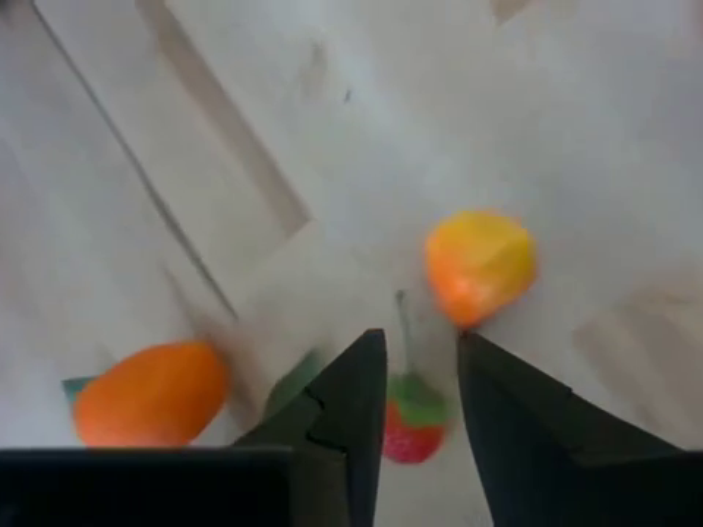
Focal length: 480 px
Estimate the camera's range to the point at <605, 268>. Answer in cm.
14.0 cm from the camera.

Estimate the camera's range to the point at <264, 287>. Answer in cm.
16.9 cm from the camera.

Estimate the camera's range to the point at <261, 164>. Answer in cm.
17.0 cm from the camera.

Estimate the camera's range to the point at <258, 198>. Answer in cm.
17.0 cm from the camera.

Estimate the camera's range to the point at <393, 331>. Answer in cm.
15.7 cm from the camera.

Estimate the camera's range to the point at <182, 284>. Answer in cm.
17.7 cm from the camera.

